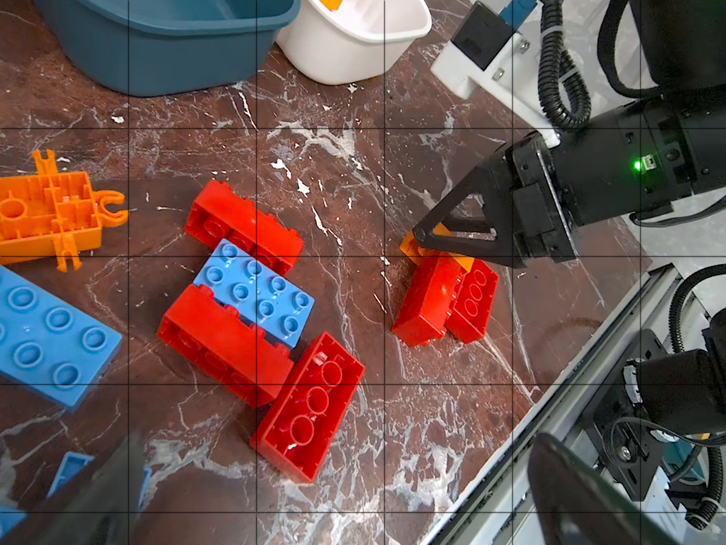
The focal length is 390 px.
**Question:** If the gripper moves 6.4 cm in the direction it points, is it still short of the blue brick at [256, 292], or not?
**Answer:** yes

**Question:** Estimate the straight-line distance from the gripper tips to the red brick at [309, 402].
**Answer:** Straight-line range from the fingertips to the red brick at [309, 402]: 11.8 cm.

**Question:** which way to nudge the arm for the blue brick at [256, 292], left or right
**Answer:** In the photo, the blue brick at [256, 292] is found to the left of the gripper.

